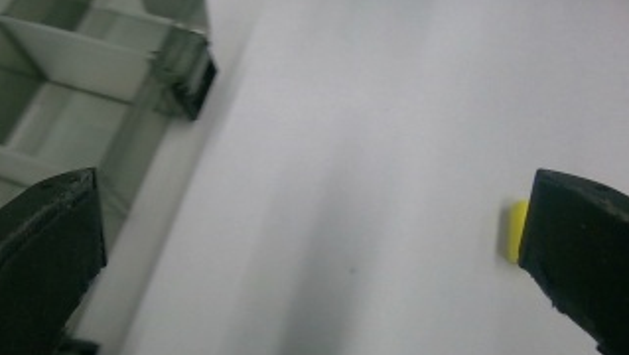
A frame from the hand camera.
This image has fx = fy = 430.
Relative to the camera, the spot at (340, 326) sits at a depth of 6.4 inches.
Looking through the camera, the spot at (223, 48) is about 7.9 inches away.
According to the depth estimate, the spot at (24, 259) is 2.3 inches from the camera.
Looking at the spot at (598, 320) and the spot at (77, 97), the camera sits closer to the spot at (598, 320).
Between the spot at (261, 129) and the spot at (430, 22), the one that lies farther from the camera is the spot at (430, 22).
